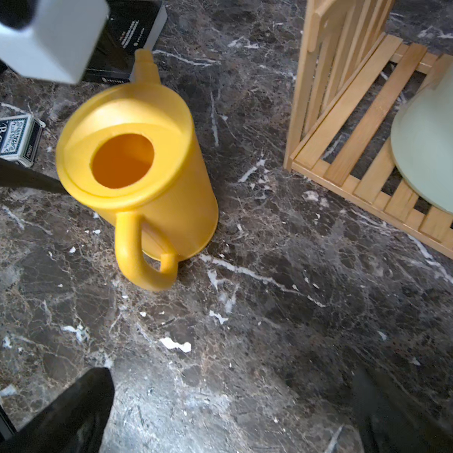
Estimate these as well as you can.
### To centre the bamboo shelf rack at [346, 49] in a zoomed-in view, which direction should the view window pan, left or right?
right

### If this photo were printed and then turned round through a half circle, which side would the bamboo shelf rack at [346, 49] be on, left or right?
left

